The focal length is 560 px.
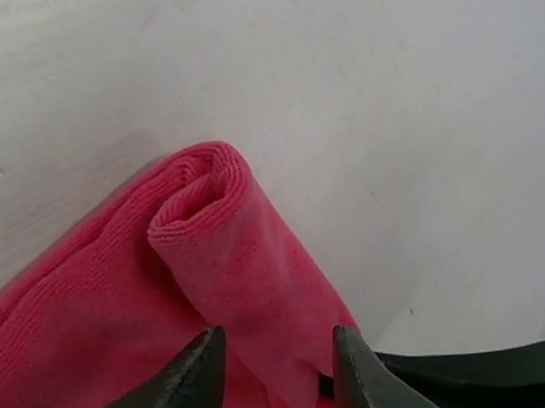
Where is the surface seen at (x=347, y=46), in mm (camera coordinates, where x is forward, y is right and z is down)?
(269, 36, -75)

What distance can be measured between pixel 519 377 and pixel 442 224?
0.577ft

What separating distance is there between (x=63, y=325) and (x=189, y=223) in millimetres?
51

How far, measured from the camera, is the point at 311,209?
0.844ft

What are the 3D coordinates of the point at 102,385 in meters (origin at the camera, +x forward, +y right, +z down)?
(0.188, -0.057, 0.061)

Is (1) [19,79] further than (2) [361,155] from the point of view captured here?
No

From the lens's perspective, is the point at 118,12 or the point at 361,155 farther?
the point at 361,155

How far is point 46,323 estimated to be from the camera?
6.86 inches

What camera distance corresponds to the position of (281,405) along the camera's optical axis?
8.67 inches

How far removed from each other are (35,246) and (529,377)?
6.14 inches

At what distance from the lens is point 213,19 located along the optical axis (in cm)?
22.1

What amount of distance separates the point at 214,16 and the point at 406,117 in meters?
0.13

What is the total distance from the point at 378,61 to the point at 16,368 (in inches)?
8.35

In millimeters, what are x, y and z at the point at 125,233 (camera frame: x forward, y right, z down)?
(189, -48, 10)

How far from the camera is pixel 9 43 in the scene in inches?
6.86

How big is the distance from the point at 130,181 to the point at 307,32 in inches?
4.24

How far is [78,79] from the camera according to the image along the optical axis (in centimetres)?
18.8

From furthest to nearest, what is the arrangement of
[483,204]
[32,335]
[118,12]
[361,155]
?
[483,204] > [361,155] > [118,12] > [32,335]

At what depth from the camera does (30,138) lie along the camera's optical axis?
0.587 ft

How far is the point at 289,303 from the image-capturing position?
19.6cm

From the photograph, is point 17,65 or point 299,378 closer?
point 17,65

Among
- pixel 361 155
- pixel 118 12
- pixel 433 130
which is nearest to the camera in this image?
pixel 118 12

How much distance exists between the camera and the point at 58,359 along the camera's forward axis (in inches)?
6.98
